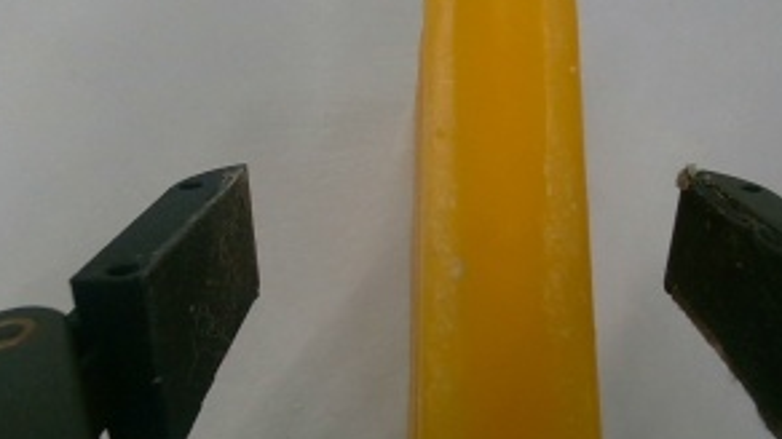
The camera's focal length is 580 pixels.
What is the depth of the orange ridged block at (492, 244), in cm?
10.2
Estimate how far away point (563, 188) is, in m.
0.105
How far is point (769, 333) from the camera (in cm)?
8.1
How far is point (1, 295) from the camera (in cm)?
16.0
